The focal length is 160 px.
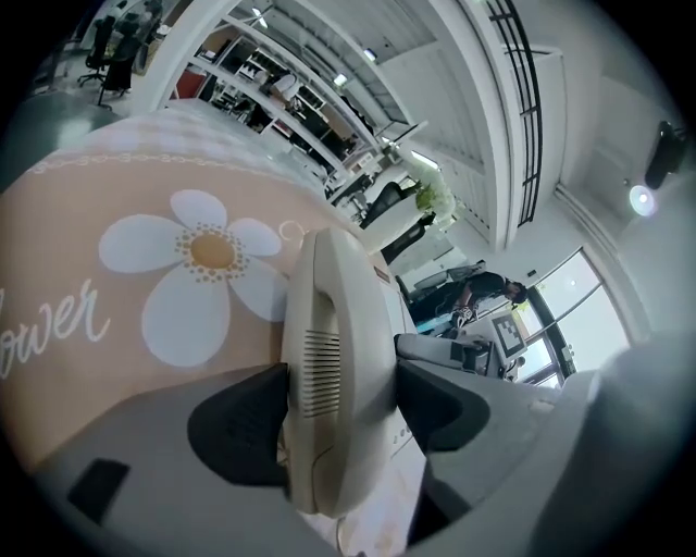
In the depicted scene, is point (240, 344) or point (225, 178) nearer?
point (240, 344)

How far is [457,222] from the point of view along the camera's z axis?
335.8 cm

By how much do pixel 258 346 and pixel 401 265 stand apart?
12.344ft

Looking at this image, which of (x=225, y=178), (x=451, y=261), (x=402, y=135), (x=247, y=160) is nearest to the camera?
(x=225, y=178)

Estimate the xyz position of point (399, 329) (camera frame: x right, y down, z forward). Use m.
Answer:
(0.117, 0.108, 0.340)

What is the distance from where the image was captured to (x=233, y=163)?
8.00 inches

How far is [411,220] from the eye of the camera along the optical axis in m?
0.366

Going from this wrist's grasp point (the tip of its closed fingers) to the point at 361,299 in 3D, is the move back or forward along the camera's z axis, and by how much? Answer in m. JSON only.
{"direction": "back", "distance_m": 0.026}

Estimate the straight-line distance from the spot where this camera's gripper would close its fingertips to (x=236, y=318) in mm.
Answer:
96

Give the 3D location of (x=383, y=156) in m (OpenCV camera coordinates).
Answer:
(0.354, -1.183, 1.328)

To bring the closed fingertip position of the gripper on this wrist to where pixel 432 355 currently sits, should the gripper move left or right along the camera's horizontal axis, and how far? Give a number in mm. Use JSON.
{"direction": "right", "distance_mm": 71}

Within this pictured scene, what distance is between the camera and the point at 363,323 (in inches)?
3.12

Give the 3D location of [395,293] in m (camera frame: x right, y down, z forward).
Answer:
(0.136, 0.038, 0.443)

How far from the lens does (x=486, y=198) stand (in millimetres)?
2297

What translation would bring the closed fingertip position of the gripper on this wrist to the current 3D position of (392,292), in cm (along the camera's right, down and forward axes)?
(11.4, -2.0, 31.6)

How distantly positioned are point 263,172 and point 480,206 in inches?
158.67

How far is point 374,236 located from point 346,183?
142.8cm

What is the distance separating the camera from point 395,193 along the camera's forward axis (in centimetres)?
90.2

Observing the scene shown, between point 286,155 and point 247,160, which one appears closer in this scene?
point 247,160

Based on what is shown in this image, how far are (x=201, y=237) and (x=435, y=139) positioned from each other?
413.4 cm

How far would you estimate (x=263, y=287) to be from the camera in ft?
0.479

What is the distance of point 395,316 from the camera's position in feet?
1.170

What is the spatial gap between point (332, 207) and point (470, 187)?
3.718 m

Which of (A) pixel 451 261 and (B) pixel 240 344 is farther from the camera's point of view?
(A) pixel 451 261

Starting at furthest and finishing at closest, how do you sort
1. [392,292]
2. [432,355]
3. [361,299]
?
[392,292] > [432,355] > [361,299]

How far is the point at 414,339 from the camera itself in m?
0.147

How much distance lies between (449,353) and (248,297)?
188 millimetres
